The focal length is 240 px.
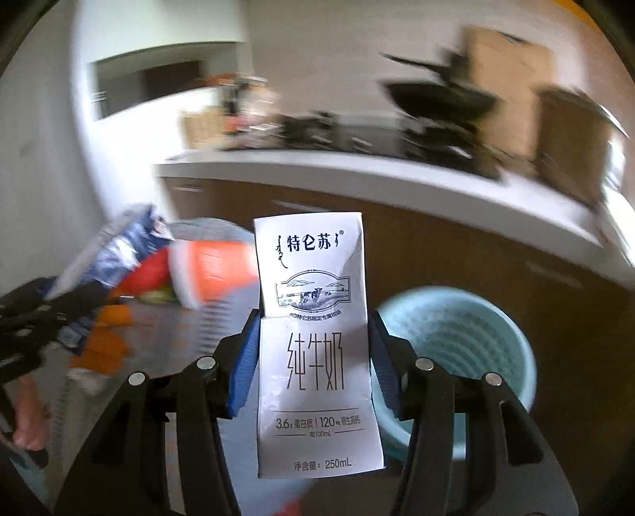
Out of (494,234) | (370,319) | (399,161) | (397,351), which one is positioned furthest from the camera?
(399,161)

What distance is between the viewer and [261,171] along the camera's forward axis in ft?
1.60

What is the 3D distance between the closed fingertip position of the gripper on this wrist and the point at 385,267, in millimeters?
377

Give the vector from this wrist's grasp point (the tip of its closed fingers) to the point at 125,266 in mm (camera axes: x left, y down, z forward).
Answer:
(152, -30, 19)

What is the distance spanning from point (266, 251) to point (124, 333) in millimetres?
342

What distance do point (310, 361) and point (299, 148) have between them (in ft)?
1.67

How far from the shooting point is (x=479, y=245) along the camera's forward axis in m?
0.34

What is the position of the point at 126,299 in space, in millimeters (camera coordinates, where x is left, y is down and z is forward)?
(339, 73, 333)

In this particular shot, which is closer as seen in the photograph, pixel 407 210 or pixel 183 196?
pixel 407 210

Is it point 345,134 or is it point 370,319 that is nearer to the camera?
point 370,319

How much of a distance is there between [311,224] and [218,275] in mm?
236

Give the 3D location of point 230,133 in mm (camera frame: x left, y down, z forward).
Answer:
(377, -546, 919)

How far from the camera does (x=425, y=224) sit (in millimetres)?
377

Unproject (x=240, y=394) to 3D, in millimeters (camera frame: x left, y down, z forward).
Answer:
(27, 48, 74)

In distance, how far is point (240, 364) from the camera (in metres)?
0.08

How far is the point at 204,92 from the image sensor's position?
2.644ft

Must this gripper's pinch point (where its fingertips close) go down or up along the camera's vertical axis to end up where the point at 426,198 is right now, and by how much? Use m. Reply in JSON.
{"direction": "up", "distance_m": 0.127}

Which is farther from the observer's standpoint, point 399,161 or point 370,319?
point 399,161

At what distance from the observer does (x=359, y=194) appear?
0.40 m

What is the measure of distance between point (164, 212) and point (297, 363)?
3.300 ft

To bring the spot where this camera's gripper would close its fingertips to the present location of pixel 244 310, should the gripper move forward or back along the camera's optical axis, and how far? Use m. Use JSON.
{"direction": "forward", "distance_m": 0.187}

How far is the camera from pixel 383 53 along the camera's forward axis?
0.63 metres

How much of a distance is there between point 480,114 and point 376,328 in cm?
53.7

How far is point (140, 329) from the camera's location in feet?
0.94

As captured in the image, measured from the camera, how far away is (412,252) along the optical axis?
42.3cm

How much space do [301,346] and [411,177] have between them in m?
0.33

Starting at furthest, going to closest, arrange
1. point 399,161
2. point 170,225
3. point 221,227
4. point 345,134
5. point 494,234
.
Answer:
point 345,134 → point 170,225 → point 221,227 → point 399,161 → point 494,234
